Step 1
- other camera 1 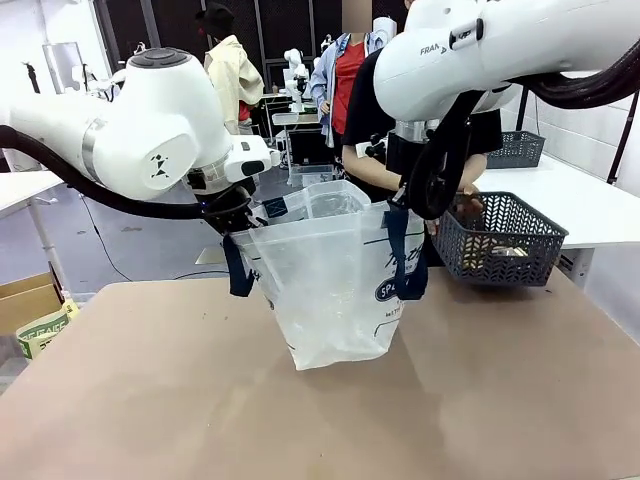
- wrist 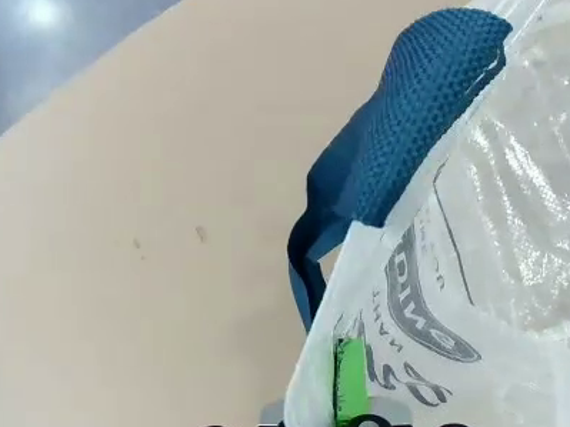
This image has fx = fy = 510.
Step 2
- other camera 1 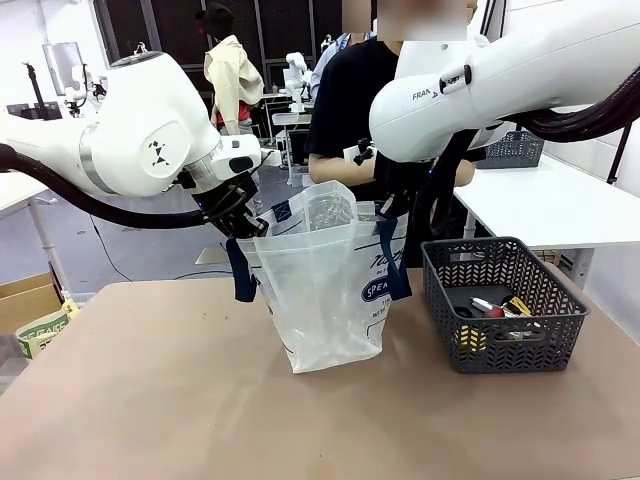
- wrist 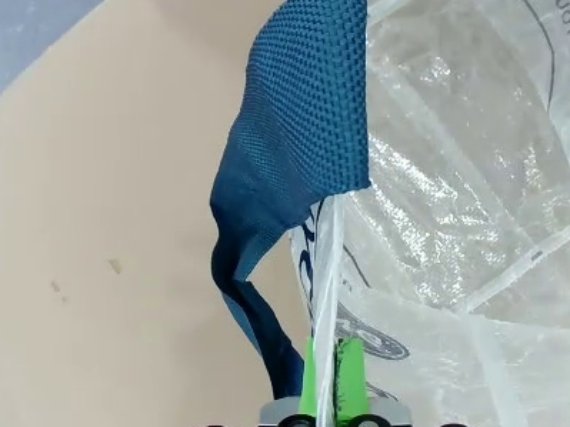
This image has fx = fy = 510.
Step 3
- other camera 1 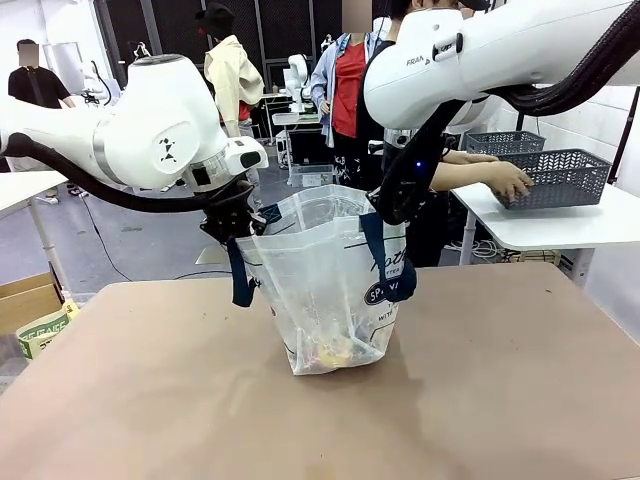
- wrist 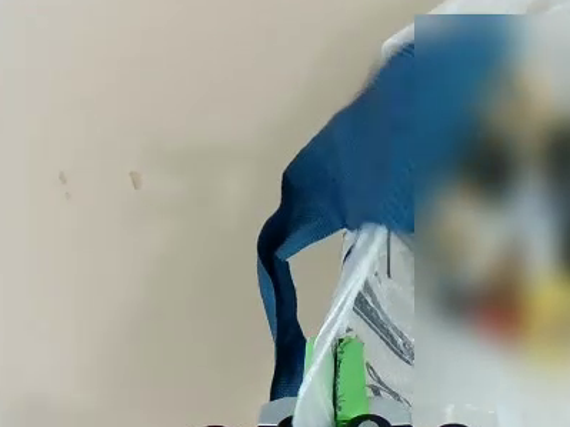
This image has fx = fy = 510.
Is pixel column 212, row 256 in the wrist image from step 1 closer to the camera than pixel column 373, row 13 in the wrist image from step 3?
nope
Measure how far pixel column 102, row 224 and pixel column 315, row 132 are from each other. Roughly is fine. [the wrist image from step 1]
~8 in
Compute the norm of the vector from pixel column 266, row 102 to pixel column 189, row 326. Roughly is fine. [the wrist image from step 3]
~7 in
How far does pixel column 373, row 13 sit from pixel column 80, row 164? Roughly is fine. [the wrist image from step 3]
~10 in
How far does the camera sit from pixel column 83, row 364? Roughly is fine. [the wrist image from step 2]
~16 in
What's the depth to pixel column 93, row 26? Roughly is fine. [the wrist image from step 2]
~16 in
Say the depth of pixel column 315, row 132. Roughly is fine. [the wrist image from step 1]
~16 in
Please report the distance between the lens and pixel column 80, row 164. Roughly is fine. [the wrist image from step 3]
~15 in
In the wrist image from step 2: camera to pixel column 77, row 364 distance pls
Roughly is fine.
~16 in
